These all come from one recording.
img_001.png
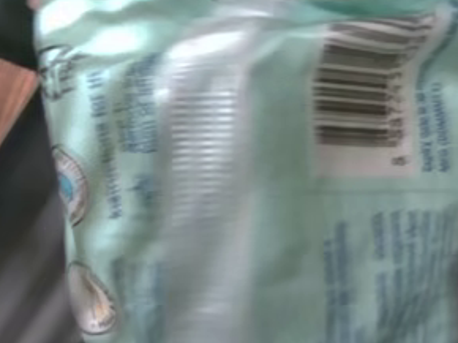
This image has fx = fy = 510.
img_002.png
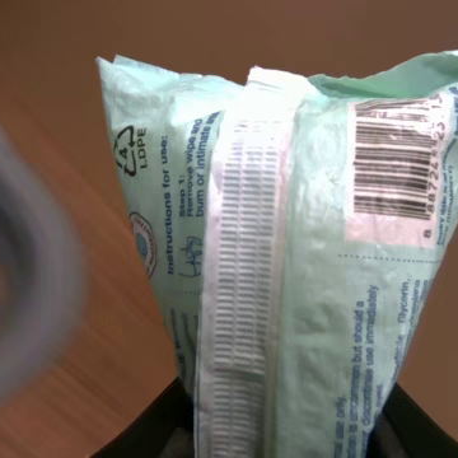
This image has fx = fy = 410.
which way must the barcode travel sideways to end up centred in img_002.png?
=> left
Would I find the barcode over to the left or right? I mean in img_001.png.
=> right
